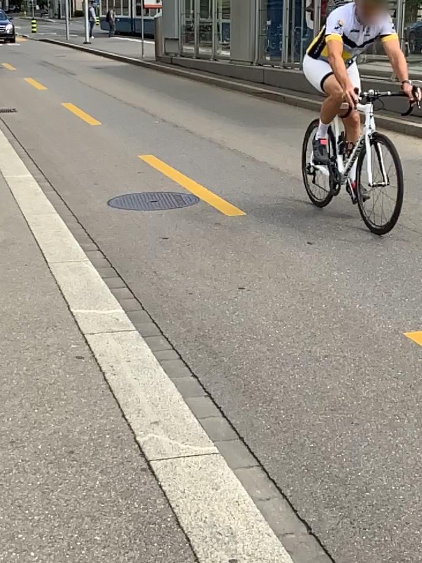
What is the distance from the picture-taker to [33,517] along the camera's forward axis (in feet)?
8.97

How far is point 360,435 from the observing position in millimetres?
3519

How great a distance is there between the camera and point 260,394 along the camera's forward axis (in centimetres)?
392

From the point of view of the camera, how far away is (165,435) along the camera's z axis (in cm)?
330

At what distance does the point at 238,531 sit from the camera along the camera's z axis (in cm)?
272

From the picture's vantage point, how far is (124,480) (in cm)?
298

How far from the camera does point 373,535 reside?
2862 millimetres

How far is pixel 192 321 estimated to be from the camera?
4.74m
